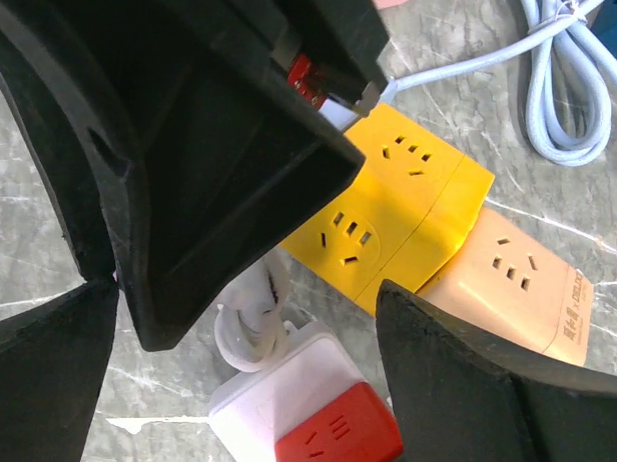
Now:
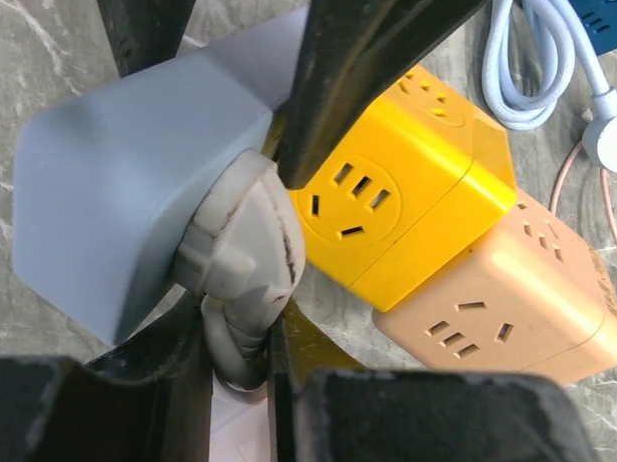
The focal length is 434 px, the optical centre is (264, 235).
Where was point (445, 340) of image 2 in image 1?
hidden
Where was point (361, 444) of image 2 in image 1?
on the gripper
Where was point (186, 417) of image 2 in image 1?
on the gripper
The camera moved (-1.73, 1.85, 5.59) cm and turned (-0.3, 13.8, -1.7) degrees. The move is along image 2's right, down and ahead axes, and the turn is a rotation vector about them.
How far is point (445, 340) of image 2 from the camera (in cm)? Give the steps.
Match in image 1: hidden, so can't triangulate
Estimated depth: about 14.4 cm
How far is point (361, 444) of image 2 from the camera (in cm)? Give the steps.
Match in image 1: it moves with the camera, so can't triangulate
Estimated depth: about 3.1 cm
